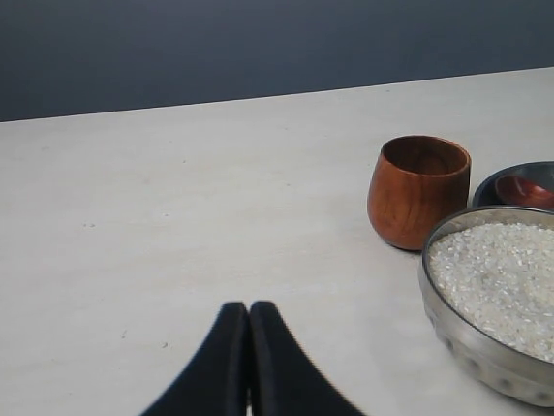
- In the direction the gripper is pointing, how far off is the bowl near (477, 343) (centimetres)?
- About 10.9cm
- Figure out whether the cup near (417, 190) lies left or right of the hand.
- Right
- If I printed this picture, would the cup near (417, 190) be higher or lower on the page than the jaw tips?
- Higher
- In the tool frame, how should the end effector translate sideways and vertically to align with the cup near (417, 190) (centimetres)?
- Right by 12.7cm; down by 3.8cm
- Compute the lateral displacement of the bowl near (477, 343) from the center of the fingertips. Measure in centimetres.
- Right by 12.0cm
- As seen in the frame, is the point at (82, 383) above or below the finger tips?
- Below
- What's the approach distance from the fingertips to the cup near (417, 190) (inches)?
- About 9.3in
